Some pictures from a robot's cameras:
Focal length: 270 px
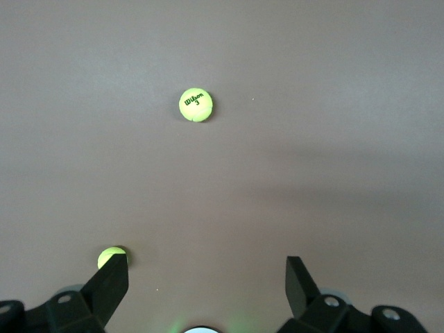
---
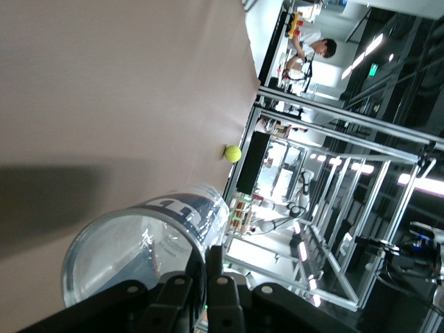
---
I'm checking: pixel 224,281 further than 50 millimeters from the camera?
Yep.

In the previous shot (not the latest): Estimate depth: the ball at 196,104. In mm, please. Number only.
541

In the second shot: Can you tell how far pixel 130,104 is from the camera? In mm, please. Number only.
317

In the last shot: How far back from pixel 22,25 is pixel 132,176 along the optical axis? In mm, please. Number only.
212

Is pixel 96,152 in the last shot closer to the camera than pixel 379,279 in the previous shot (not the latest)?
Yep.

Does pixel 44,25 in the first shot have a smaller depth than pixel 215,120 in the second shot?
Yep.

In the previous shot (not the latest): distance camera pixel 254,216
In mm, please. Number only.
649

